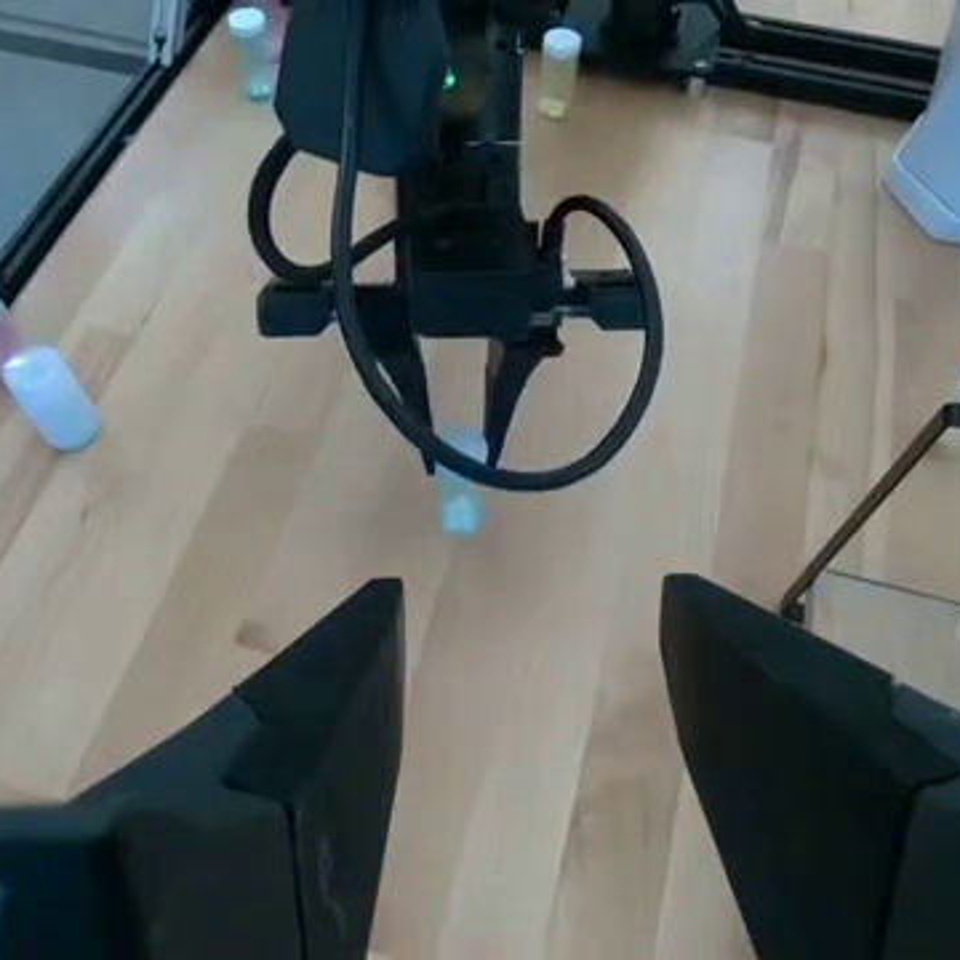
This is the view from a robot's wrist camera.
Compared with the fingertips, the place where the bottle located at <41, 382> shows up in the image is higher.
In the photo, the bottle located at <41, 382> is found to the left of the gripper.
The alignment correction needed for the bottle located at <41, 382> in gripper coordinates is 0.238 metres left and 0.061 metres down.
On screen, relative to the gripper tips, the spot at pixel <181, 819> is lower.
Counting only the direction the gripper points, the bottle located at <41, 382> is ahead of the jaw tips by 0.360 metres.
